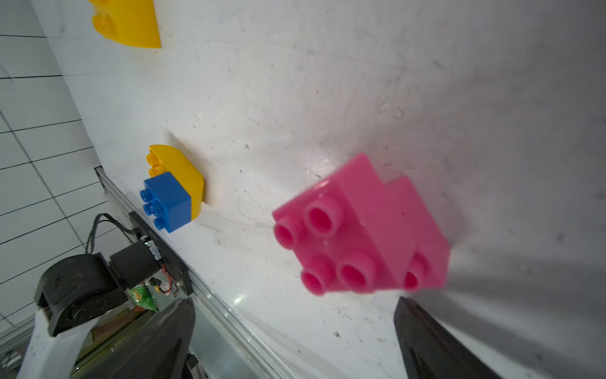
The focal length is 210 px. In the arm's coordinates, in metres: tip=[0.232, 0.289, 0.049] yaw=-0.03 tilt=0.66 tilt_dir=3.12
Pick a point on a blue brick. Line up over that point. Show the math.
Blue brick: at (167, 199)
Going straight down, the gripper lands at: (334, 262)
Offset right in the picture ~ -0.120 m
Offset up in the picture ~ 0.011 m
Picture right, in the arm's axes = (cos(yaw), sin(yaw)) = (cos(-0.03), sin(-0.03)) = (1.000, -0.030)
Picture up, in the arm's axes = (-sin(yaw), cos(yaw)) = (0.030, 1.000)
Move = offset right * picture right + offset up * picture up = -0.120 * (1.000, -0.030) + 0.011 * (0.030, 1.000) = (-0.120, 0.015) m
Goal = tip + move = (0.232, 0.289) + (-0.120, 0.015) = (0.112, 0.304) m
Length of the move = sqrt((-0.120)**2 + 0.015**2) = 0.121 m
Lined up before the move (within 0.02 m)? 0.121 >= 0.02, so no
